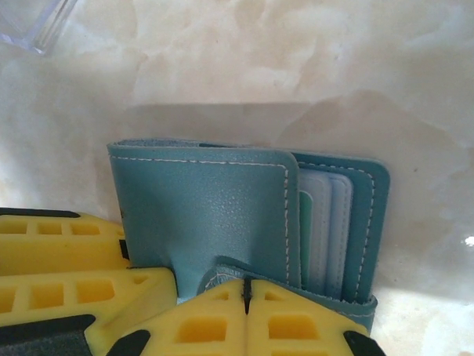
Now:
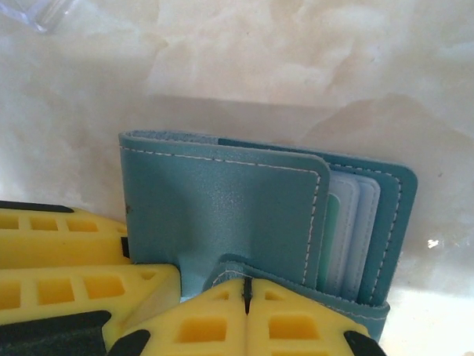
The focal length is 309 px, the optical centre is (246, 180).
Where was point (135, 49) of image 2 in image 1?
[120, 64]
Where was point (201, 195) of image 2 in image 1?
[183, 199]
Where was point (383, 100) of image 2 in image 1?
[351, 97]
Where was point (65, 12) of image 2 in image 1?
[59, 35]
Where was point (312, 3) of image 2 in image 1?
[273, 7]
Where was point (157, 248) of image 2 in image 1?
[150, 249]
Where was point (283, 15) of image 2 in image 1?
[247, 21]
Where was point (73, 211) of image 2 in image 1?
[79, 216]
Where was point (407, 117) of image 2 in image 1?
[376, 112]
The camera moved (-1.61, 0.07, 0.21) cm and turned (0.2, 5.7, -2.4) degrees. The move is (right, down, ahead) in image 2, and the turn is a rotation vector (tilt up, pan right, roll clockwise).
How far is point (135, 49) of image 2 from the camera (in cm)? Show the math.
In image 1: (120, 64)
Lens distortion: small
With the camera's turn undone = (120, 64) rotated by (-0.2, -5.7, 2.4) degrees = (88, 54)
Shift in x = 88 - 135 = -47 px
Pixels from centre = 88 - 246 = -158 px
Depth = (focal length × move right - pixels from centre × move ahead) / shift = (309 × (-1.61) - (-158) × 0.21) / (-47) = (-497.49 - (-33.18)) / (-47) = -464.31 / (-47) = 9.9 cm
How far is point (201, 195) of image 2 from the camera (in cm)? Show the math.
In image 1: (183, 199)
Lens distortion: small
With the camera's turn undone = (183, 199) rotated by (-0.2, -5.7, 2.4) degrees = (149, 197)
Shift in x = 149 - 201 = -52 px
Pixels from centre = 149 - 246 = -97 px
Depth = (focal length × move right - pixels from centre × move ahead) / shift = (309 × (-1.61) - (-97) × 0.21) / (-52) = (-497.49 - (-20.37)) / (-52) = -477.12 / (-52) = 9.2 cm
